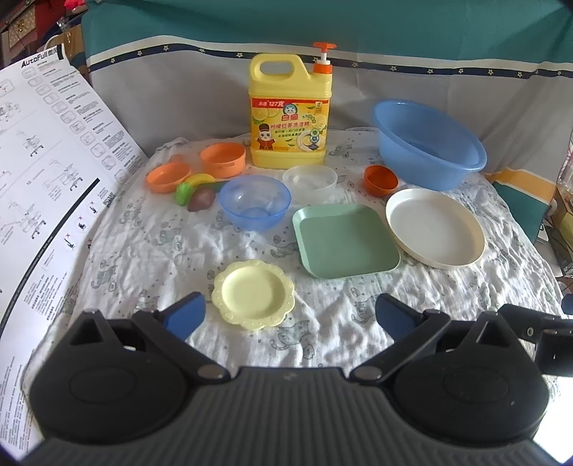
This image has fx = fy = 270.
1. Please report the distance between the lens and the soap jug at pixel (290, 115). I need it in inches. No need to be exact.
18 in.
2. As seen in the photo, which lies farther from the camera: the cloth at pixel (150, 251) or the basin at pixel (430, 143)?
The basin.
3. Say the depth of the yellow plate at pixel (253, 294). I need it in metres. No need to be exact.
0.32 m.
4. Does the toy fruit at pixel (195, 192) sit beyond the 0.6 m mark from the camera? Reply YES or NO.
NO.
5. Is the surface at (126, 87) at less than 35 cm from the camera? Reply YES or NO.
NO.
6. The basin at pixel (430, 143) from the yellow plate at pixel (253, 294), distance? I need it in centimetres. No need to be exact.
58 cm.
